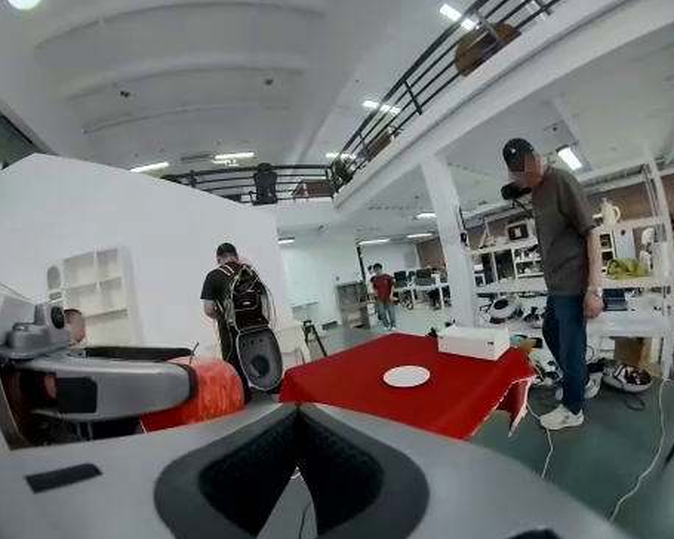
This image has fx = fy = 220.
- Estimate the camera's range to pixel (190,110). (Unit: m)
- 4.26 m
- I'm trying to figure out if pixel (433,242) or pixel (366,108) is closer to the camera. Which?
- pixel (366,108)
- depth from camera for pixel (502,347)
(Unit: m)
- 0.69 m
